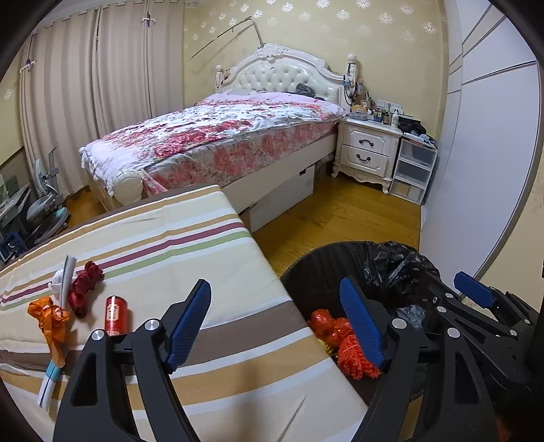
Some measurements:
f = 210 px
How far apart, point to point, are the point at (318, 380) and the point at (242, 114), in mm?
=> approximately 1171 mm
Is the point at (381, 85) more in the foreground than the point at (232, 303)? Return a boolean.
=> false
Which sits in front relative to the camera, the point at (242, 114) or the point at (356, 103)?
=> the point at (242, 114)
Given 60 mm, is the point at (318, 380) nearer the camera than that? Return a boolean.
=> false
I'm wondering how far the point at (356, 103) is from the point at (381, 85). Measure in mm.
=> approximately 337 mm
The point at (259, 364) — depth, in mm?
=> approximately 129 mm
